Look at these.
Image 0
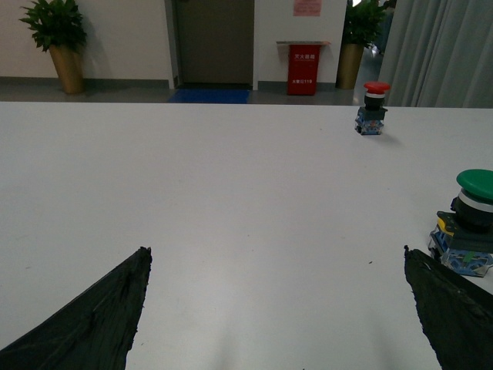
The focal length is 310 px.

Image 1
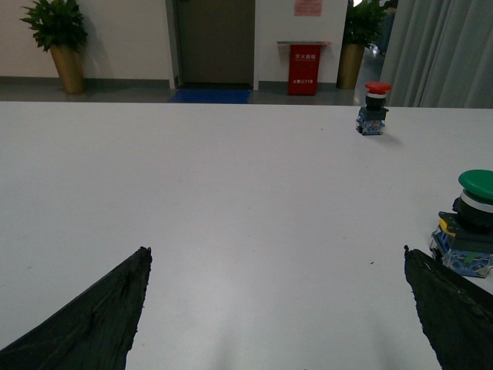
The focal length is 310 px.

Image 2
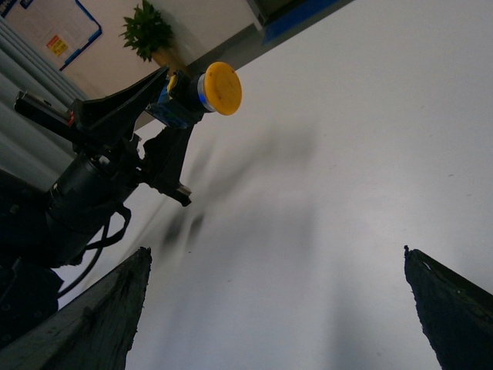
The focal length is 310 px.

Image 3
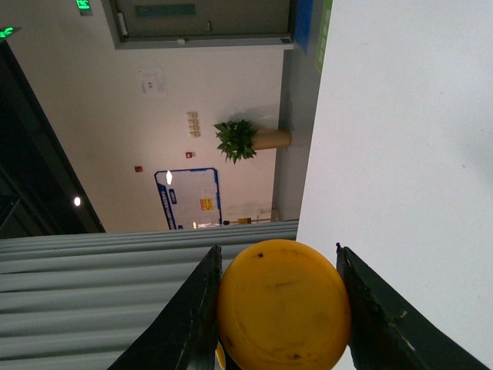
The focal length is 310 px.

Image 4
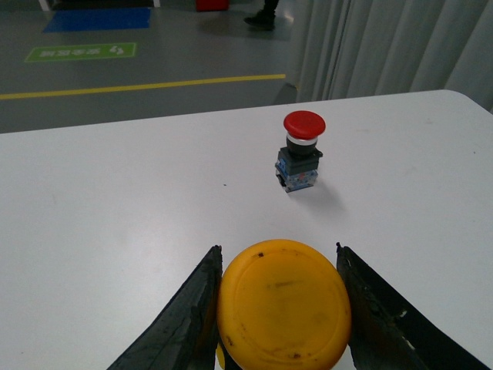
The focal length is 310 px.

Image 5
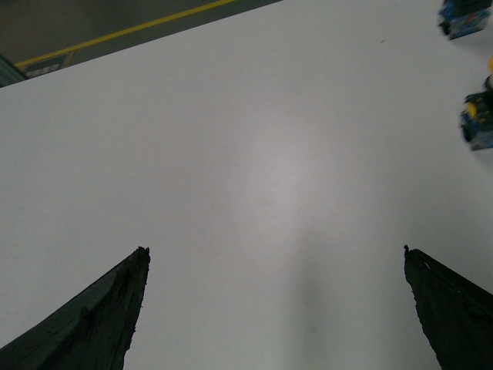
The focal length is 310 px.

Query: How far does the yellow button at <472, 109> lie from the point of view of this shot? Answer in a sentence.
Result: The camera is 0.231 m from the yellow button at <472, 109>.
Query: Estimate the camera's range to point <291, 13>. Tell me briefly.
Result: Roughly 0.423 m from the viewpoint.
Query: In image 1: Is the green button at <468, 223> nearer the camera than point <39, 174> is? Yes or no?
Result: Yes
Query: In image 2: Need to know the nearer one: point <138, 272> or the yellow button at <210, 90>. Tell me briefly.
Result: Going with point <138, 272>.
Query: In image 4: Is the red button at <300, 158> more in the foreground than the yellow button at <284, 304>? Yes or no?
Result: No
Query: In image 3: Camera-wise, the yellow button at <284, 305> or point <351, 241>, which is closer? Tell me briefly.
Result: The yellow button at <284, 305>, it seems.
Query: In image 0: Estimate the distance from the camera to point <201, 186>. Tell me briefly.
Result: Estimated at 0.342 m.
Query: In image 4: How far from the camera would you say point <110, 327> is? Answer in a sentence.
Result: Its depth is about 0.218 m.
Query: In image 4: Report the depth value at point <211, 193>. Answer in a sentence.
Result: It's 0.312 m away.
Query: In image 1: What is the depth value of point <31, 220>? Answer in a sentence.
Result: It's roughly 0.289 m from the lens.
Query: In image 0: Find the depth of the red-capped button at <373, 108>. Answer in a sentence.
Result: I'd estimate 0.462 m.
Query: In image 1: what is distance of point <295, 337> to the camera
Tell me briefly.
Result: Maybe 0.188 m.
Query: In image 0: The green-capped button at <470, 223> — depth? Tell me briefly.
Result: Somewhere near 0.209 m.
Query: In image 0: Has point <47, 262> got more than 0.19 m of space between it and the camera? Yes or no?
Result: Yes
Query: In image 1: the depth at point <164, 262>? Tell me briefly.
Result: 0.242 m or so.
